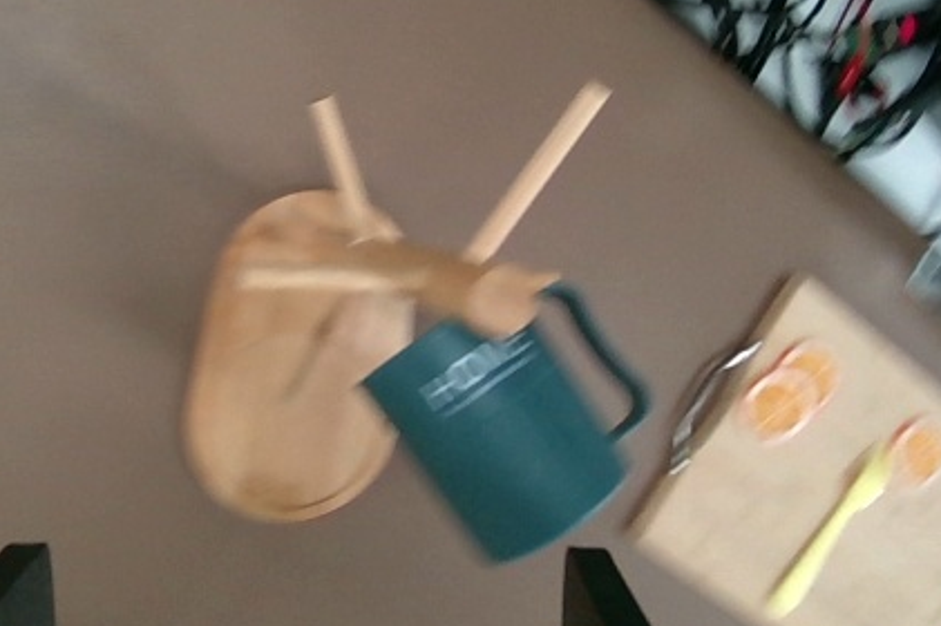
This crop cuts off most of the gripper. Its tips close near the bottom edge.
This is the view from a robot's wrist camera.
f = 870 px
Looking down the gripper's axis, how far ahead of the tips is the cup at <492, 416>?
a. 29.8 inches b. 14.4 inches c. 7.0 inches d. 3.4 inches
c. 7.0 inches
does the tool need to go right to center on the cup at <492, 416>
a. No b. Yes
b. Yes
